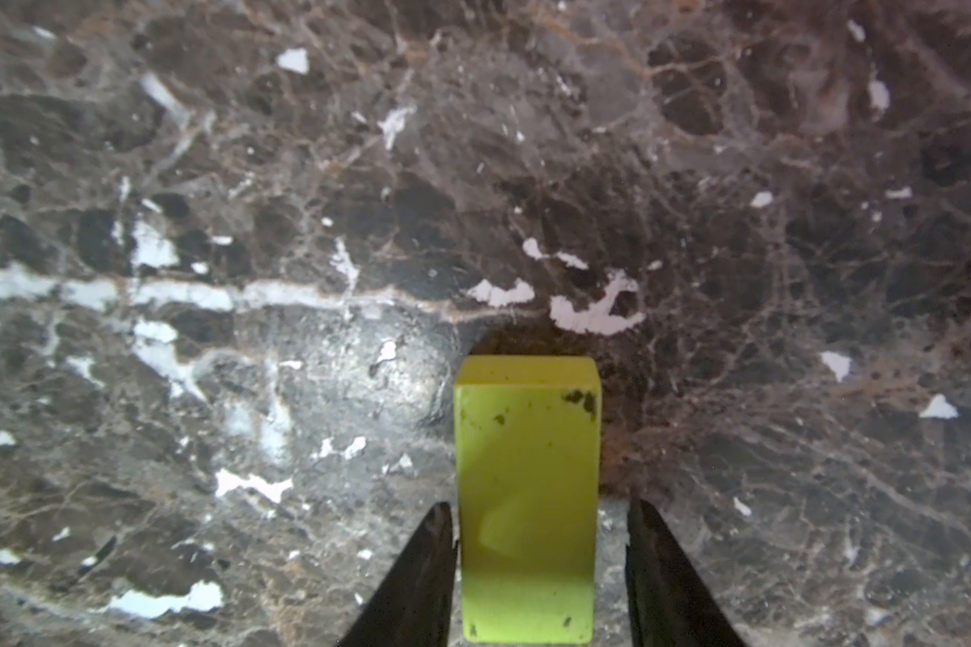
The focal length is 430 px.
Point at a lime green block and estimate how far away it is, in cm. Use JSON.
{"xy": [528, 403], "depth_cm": 8.4}
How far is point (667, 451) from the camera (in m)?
0.102
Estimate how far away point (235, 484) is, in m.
0.106
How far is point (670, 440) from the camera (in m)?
0.101
